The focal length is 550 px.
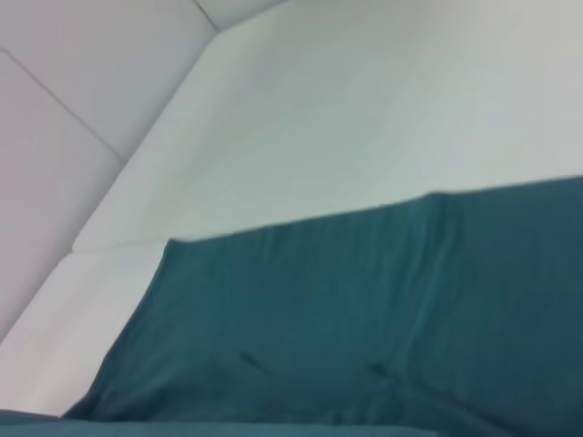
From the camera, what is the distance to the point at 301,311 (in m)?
0.48

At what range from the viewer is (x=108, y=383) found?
587 millimetres

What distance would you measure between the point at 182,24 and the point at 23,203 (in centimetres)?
50.6

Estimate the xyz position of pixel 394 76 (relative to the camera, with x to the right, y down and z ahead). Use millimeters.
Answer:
(115, -169, 650)

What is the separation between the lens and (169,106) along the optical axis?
1.10 metres

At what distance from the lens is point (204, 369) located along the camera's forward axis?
0.51 metres

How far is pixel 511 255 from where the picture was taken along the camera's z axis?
0.39m

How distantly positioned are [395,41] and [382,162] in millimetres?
230

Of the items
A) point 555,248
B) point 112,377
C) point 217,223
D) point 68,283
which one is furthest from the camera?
point 68,283

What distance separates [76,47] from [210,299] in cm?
64.7

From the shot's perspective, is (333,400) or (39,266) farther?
(39,266)

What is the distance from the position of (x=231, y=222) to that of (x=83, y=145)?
1.554ft

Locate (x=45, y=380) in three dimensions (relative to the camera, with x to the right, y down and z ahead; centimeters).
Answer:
(-31.3, 19.9, 69.3)

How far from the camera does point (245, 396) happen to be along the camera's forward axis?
0.46 meters

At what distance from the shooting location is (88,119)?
100.4 cm

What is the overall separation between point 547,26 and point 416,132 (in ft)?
0.52

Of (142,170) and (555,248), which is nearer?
(555,248)

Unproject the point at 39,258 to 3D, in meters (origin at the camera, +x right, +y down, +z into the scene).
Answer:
(-0.429, 0.064, 0.929)

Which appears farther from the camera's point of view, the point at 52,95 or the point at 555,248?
the point at 52,95

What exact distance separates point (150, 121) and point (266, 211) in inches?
22.30

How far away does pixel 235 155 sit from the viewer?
0.77 meters

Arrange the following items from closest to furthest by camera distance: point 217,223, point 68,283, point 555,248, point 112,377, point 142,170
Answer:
point 555,248 → point 112,377 → point 217,223 → point 68,283 → point 142,170

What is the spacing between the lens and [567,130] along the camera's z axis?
1.432 feet
